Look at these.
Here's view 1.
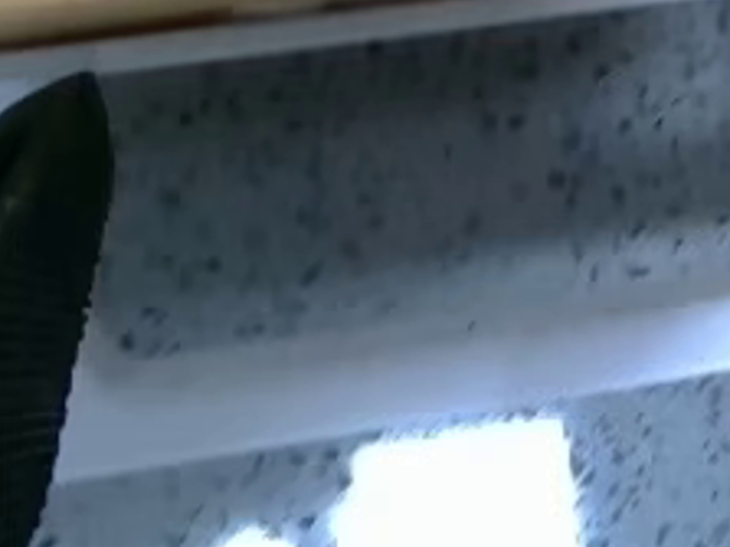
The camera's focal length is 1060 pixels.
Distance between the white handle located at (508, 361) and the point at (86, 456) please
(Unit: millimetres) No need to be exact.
My estimate is 57 millimetres.

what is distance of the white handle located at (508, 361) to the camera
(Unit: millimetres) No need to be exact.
The depth is 145 millimetres.

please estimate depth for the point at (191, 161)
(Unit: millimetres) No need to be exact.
It's about 179 millimetres away.

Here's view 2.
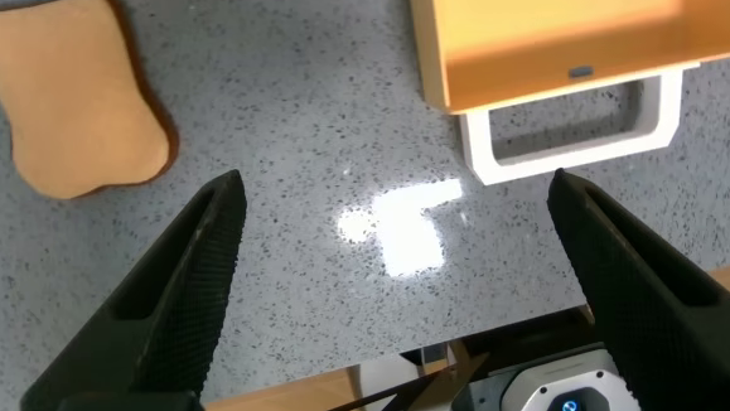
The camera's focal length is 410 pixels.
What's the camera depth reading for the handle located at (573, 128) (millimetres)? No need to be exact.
Looks like 304 millimetres.

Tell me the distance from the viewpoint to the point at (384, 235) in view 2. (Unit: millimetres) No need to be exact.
The camera is 314 millimetres from the point at (384, 235) in view 2.

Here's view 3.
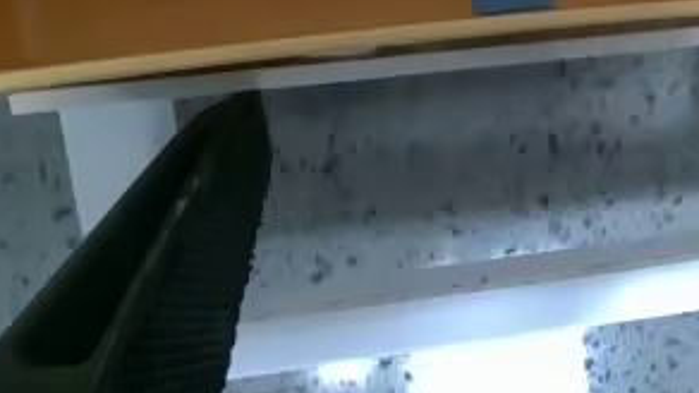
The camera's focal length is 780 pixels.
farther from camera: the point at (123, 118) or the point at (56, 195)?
the point at (56, 195)

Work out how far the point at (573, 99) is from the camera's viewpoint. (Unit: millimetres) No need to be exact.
It's roughly 176 millimetres from the lens.

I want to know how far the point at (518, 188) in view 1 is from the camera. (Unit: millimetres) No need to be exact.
Looks like 185 millimetres.

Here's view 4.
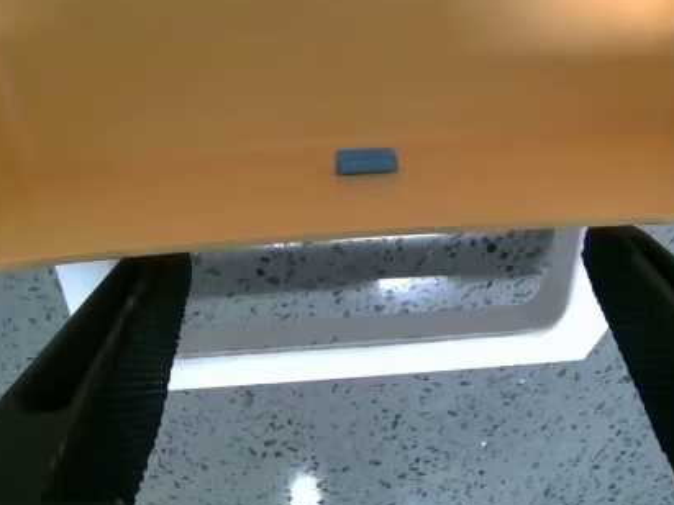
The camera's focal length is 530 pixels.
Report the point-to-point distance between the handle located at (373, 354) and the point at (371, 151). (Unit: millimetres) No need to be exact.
They're about 68 millimetres apart.

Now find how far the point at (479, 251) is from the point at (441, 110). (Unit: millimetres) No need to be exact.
I get 53 millimetres.

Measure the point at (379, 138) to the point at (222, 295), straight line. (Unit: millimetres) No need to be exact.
Around 76 millimetres.

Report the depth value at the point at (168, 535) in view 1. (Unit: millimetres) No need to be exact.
Looks like 190 millimetres.

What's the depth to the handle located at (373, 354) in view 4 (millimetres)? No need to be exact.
167 millimetres.

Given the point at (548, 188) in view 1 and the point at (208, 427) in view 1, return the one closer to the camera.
Should be the point at (208, 427) in view 1.

